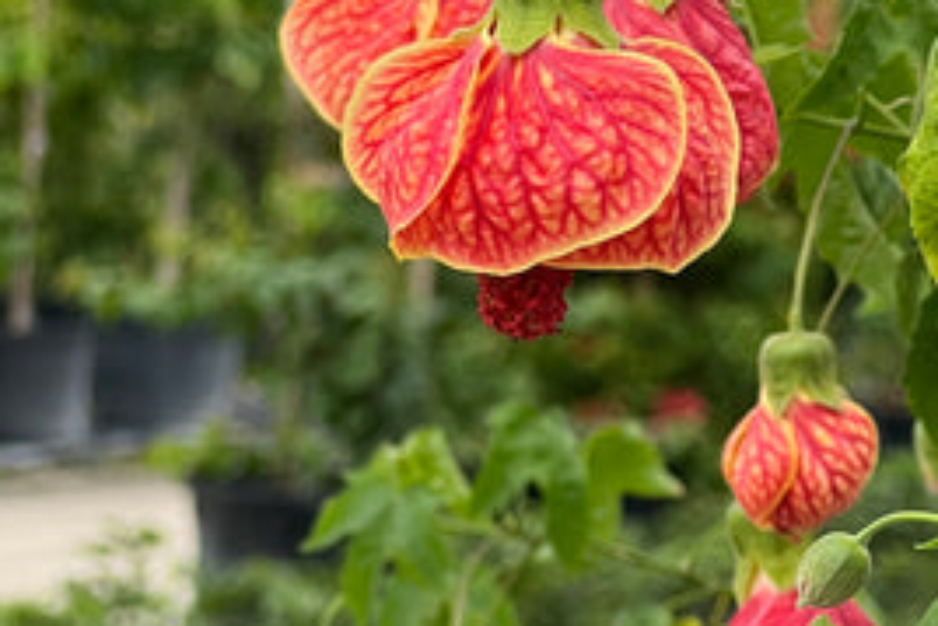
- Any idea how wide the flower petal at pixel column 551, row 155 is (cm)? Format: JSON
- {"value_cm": 3.4}
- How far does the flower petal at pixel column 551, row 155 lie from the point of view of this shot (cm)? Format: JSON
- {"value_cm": 53.8}
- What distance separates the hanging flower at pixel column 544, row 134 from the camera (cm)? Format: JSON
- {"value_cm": 54.0}
